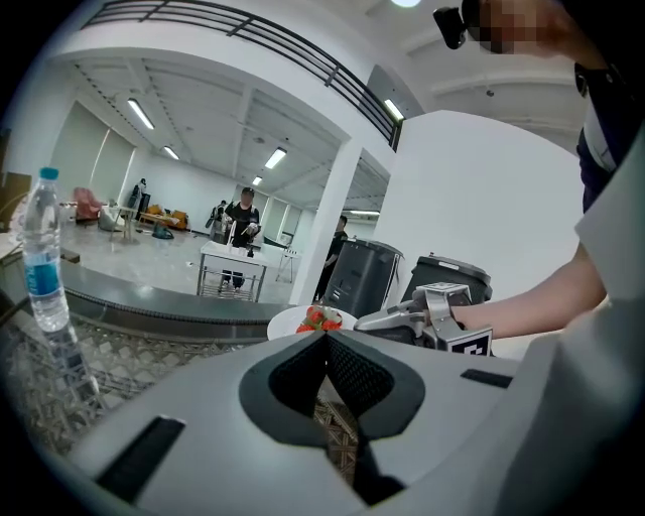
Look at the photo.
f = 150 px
- which is nearer, the point at column 309, row 185 or the point at column 238, row 345
Answer in JSON.
- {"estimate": "point at column 238, row 345"}
- Report the depth value at the point at column 380, row 140. I need it in meters. Answer in JSON.
- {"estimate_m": 1.84}
- Between the point at column 427, row 197 and the point at column 380, row 140, what's the distance? I need it in meters. Answer in JSON.
- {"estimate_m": 1.07}
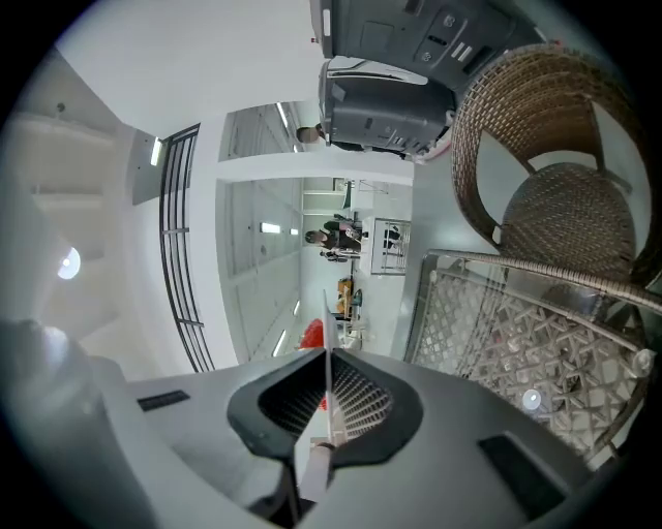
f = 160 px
- which is nearer, the point at column 438, row 355 or the point at column 332, row 137
Answer in JSON.
- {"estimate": "point at column 438, row 355"}
- Report the depth value at the point at column 263, row 210. I need it in meters. Answer in JSON.
- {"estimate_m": 3.27}
- Between the point at column 332, row 137 and the point at column 283, row 334, what's the distance? I need it in meters. Answer in JSON.
- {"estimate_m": 4.30}
